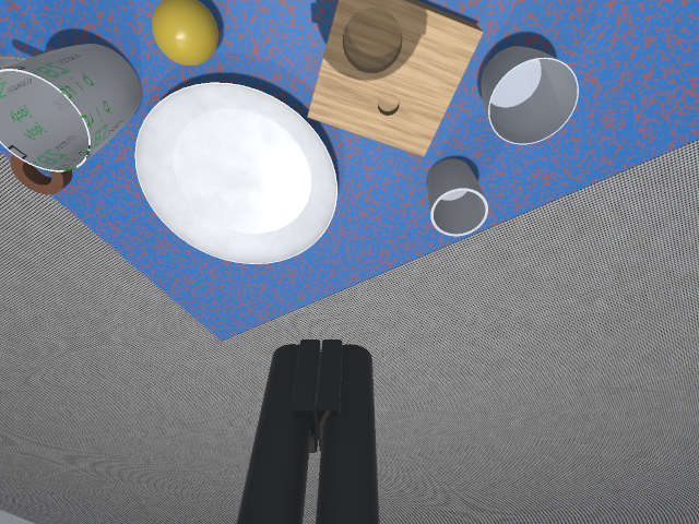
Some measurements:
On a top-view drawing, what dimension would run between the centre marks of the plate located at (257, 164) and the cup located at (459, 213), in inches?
roughly 9.6 in
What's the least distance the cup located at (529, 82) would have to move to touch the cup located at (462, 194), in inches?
roughly 2.2 in
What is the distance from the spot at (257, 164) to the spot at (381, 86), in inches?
roughly 6.8 in
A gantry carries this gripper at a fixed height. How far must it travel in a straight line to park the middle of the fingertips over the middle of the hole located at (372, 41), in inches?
roughly 0.9 in
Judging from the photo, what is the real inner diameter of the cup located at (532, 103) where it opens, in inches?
roughly 2.8 in
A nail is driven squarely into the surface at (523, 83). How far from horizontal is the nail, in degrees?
roughly 90°
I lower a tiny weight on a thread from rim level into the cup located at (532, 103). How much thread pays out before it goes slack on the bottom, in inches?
roughly 2.9 in
